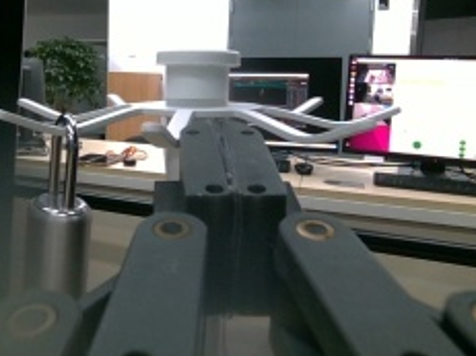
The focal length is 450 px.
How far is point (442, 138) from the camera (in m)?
1.47
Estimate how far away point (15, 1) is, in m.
1.30
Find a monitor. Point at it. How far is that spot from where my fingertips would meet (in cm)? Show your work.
Where the fingertips would meet: at (211, 162), depth ~ 11.2 cm
Monitor: at (472, 122), depth ~ 141.7 cm
Forward = object depth - fingertip depth = 141.7 - 11.2 = 130.5 cm
Right of the fingertips ~ 94.0 cm
Down from the fingertips ~ -3.1 cm
Distance = sqrt(forward**2 + right**2 + down**2) = sqrt(130.5**2 + 94.0**2 + (-3.1)**2) = 160.9 cm
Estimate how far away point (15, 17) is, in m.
1.30
